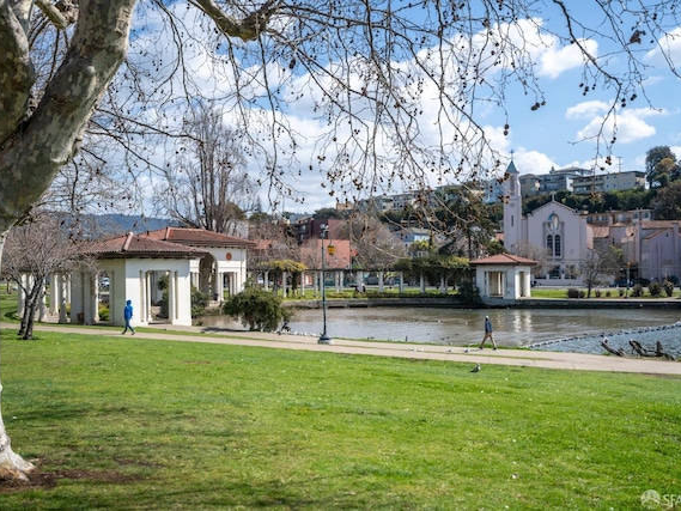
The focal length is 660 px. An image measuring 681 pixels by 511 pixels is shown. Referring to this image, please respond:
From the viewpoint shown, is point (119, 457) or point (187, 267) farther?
point (187, 267)

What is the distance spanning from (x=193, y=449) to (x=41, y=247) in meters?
17.3

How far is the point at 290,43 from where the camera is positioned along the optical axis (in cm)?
707

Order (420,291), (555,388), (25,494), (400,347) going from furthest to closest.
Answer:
1. (420,291)
2. (400,347)
3. (555,388)
4. (25,494)

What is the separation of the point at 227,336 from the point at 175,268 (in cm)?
778

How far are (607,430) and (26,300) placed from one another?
60.4 feet

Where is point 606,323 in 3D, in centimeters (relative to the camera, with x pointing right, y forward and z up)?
(1591, 3976, -409)

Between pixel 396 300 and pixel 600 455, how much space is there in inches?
2043

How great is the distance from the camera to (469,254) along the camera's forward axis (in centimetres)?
6754

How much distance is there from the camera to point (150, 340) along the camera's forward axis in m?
21.7

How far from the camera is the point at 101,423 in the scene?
779 cm

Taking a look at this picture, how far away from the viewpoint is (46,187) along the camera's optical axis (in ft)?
16.8

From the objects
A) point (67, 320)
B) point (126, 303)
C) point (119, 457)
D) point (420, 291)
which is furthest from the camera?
point (420, 291)

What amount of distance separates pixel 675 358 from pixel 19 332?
71.1 ft

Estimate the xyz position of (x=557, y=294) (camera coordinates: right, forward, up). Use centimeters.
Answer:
(2087, 6396, -381)

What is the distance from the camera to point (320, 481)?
5750mm

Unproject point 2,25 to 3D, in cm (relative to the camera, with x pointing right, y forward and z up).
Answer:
(-237, 464, 161)

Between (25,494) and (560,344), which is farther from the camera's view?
(560,344)

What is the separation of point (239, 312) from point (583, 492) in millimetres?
24612

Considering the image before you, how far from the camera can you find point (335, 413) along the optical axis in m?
9.03

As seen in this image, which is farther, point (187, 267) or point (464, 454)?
point (187, 267)

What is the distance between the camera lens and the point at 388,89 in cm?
686

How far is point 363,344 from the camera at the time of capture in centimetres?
2411
